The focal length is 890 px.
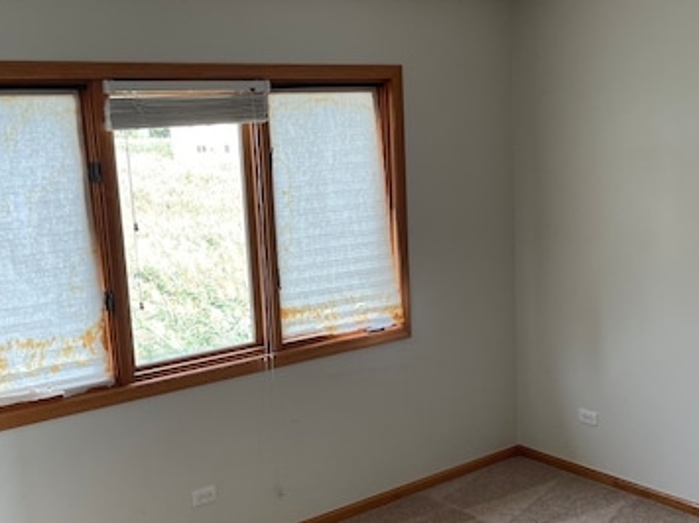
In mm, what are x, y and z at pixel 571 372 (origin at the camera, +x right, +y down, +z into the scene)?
(1167, 583, 4580)

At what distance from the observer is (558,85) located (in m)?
4.43

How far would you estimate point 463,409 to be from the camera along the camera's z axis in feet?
15.3

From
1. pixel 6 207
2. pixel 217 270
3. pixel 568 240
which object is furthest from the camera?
pixel 568 240

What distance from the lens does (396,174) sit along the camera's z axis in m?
4.23

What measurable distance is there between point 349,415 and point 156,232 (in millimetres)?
1291

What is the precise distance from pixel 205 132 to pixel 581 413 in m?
2.40

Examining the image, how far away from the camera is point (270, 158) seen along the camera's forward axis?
3.86 metres

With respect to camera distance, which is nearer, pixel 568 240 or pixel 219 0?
pixel 219 0

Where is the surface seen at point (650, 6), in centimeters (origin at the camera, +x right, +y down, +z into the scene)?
(135, -114, 397)

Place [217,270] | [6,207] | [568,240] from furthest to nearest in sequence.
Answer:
[568,240] → [217,270] → [6,207]

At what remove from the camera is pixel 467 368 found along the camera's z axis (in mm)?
4649

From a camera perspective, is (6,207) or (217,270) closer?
(6,207)

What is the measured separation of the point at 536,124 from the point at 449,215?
661 mm

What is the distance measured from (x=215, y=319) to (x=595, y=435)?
2076mm

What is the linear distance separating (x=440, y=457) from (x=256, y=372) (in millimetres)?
1249

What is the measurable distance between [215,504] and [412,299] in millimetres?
1361

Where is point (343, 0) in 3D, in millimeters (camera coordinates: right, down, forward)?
(-23, -1150, 3980)

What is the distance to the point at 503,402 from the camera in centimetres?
485

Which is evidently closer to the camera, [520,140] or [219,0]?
[219,0]

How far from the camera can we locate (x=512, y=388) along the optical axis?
4.88 m

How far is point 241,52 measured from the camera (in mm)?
3713

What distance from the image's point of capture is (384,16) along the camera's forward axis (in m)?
4.12
